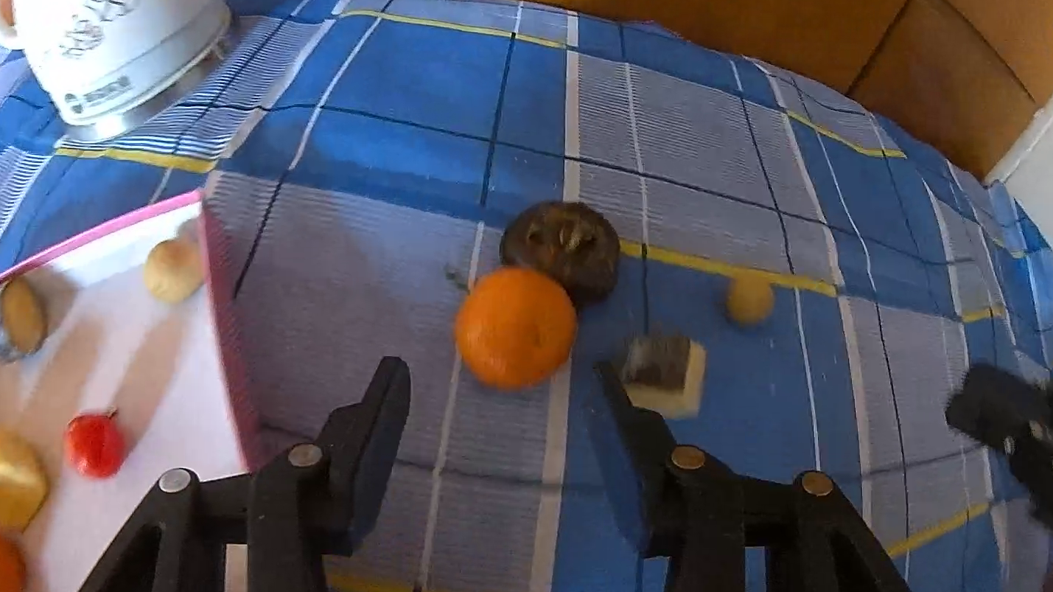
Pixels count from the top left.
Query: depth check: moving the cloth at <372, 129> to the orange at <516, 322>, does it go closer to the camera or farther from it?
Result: closer
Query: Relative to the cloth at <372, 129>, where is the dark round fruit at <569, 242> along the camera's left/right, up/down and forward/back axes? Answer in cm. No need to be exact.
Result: right 9 cm; down 6 cm; back 5 cm
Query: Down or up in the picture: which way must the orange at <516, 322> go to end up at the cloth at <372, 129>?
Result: up
